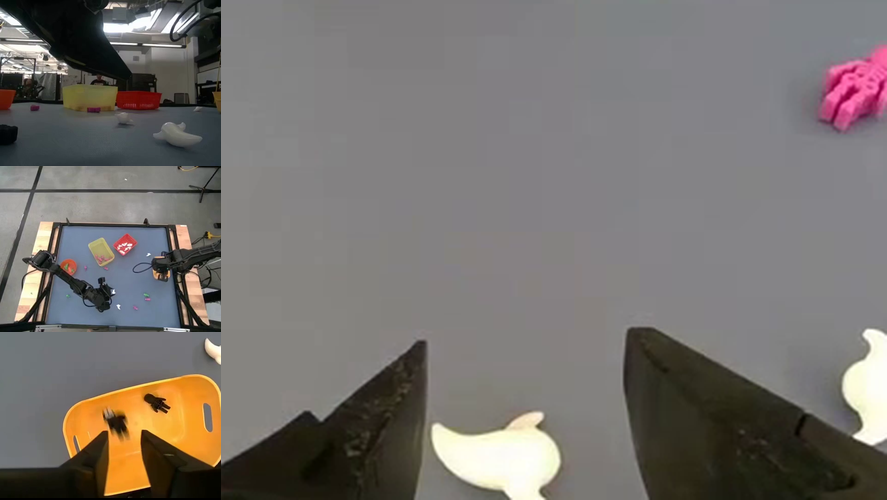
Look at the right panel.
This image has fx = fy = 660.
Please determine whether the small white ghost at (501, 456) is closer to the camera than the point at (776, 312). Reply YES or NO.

YES

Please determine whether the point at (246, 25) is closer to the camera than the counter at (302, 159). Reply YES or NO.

NO

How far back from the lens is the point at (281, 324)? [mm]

175

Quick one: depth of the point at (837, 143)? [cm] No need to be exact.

22

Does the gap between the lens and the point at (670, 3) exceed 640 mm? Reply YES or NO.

NO

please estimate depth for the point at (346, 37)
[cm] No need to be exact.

24

